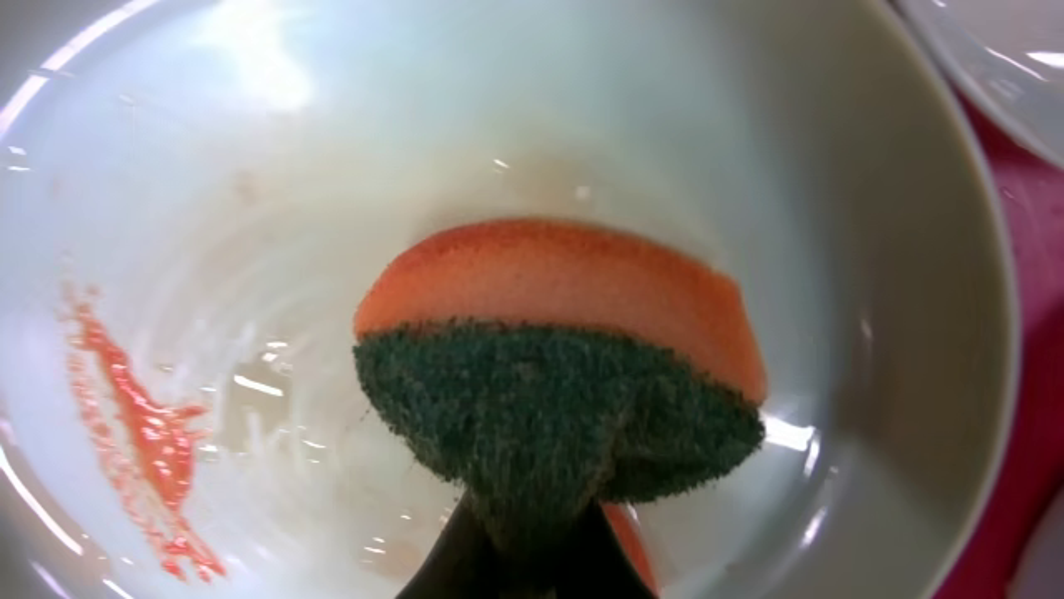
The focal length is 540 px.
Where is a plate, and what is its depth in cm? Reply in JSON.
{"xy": [250, 140], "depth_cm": 8.0}
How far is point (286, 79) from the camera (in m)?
0.08
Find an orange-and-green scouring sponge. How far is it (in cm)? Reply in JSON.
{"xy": [559, 366], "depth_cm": 6.8}
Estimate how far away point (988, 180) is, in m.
0.08
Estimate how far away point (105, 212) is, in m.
0.08
